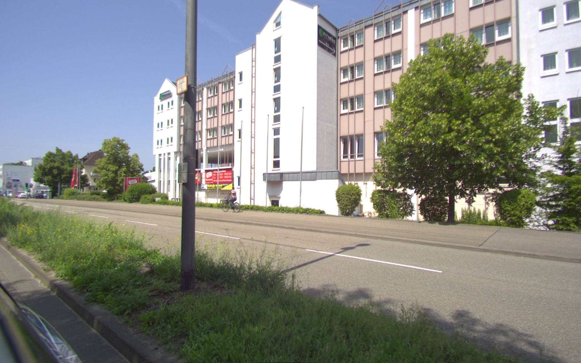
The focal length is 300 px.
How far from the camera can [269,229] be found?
43.4ft

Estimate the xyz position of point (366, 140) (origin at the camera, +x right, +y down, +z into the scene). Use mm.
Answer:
(7090, -3416, 26566)

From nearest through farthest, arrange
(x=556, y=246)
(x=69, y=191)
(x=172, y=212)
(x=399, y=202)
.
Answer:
1. (x=556, y=246)
2. (x=399, y=202)
3. (x=172, y=212)
4. (x=69, y=191)

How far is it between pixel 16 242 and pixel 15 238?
0.24 m

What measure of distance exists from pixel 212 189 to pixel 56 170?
4479 cm

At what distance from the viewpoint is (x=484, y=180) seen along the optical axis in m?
13.2

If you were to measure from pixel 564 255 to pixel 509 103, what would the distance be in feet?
24.2

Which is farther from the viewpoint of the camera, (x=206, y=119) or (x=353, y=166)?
(x=206, y=119)

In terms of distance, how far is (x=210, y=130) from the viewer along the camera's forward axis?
138 feet

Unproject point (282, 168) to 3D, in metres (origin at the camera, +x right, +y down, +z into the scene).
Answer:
(-0.37, -1.11, 28.51)

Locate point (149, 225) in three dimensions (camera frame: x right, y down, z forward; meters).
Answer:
(-6.51, 2.06, 14.33)

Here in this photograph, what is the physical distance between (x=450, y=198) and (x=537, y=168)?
405 cm

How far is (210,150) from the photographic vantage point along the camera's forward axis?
139ft

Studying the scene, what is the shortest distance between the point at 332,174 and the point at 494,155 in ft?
41.5

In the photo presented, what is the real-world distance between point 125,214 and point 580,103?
32.1 metres

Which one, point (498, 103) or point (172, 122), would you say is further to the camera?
point (172, 122)

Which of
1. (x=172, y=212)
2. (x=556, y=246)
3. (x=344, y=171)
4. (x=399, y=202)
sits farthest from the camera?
(x=344, y=171)

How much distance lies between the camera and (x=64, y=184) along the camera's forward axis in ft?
207

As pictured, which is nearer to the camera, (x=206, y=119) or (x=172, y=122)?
(x=206, y=119)

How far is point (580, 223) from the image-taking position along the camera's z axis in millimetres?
11873

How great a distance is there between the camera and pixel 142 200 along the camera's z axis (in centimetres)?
3485

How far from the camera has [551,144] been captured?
39.1ft

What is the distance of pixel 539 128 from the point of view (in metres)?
13.1
